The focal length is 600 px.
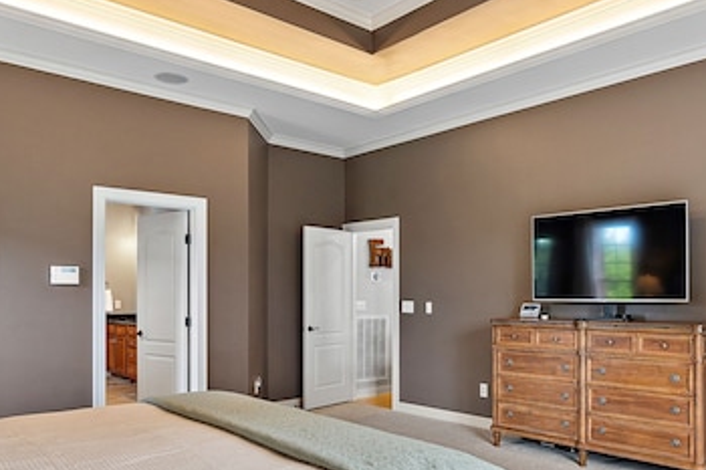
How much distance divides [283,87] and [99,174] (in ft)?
5.07

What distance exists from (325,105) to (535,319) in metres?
2.51

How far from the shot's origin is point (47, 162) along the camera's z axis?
4457mm

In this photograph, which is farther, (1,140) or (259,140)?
(259,140)

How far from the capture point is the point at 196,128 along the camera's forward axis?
5229 millimetres

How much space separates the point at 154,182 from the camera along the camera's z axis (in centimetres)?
494

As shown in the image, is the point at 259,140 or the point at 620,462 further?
the point at 259,140

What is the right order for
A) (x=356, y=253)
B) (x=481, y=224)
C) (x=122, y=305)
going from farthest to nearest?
(x=122, y=305) > (x=356, y=253) > (x=481, y=224)

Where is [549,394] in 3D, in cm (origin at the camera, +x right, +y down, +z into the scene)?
(144, 117, 421)

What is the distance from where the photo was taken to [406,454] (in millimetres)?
1745

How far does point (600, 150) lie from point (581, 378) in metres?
1.78

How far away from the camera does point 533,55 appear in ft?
14.6

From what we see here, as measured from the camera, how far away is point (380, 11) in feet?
15.3

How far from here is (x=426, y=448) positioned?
1.85 m

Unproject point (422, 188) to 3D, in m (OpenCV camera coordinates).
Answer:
(0.70, -0.43, 5.97)

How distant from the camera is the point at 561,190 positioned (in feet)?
16.0

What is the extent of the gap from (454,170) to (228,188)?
2073 mm

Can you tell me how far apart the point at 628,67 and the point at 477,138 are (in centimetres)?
144

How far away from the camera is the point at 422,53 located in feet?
16.5

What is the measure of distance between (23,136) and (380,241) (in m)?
4.32

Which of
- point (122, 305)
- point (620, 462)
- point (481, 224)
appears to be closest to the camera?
point (620, 462)

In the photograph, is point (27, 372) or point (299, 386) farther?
point (299, 386)

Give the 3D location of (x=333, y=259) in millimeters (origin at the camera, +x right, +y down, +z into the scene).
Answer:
(-191, 285, 6452)
